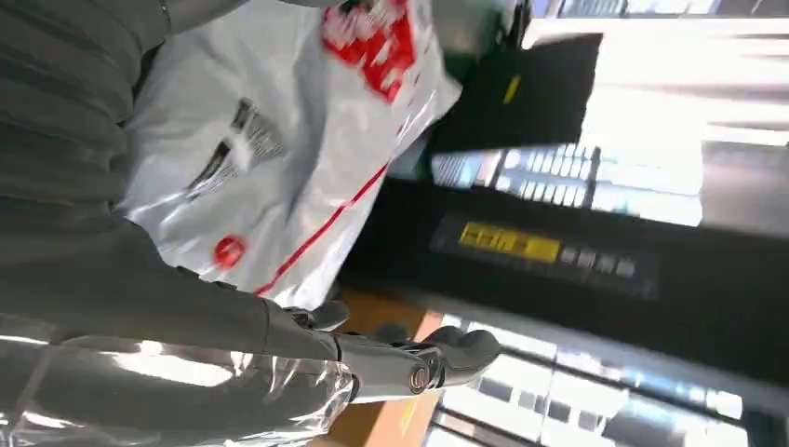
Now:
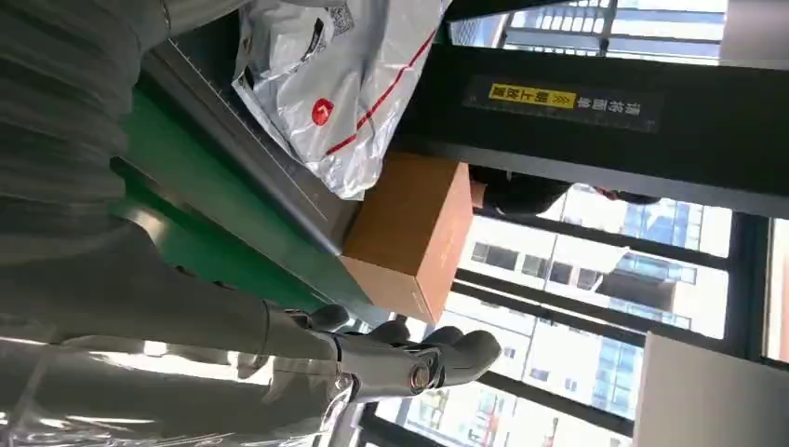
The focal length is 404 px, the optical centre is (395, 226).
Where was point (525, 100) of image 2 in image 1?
[500, 248]
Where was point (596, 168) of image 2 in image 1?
[588, 333]
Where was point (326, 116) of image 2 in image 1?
[235, 258]
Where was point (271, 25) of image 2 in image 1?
[141, 144]
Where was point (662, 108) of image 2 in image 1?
[660, 270]
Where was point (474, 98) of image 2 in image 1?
[442, 241]
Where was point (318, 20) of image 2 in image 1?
[223, 141]
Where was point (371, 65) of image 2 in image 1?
[300, 200]
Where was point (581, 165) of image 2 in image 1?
[569, 329]
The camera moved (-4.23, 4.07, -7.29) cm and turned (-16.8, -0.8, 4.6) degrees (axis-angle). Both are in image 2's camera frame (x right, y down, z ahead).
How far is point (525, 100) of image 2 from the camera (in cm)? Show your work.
Same point in image 1: (500, 248)
Lens distortion: small
Without the rotation = (500, 248) rotated by (16.8, 0.8, -4.6) degrees = (506, 118)
Disparity in x = 506 - 525 = -19 px
Pixels from centre = 506 - 395 = 111 px
Depth = (focal length * move right - pixels from centre * move ahead) / disparity = (404 * (-4.23) - 111 * (-7.29)) / (-19) = (-1708.92 - (-809.19)) / (-19) = -899.73 / (-19) = 47.4 cm
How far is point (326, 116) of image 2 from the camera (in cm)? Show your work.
Same point in image 1: (235, 258)
Lens distortion: small
Without the rotation = (235, 258) rotated by (16.8, 0.8, -4.6) degrees = (237, 151)
Disparity in x = 237 - 326 = -89 px
Pixels from centre = 237 - 395 = -158 px
Depth = (focal length * move right - pixels from centre * move ahead) / disparity = (404 * (-4.23) - (-158) * (-7.29)) / (-89) = (-1708.92 - 1151.82) / (-89) = -2860.74 / (-89) = 32.1 cm
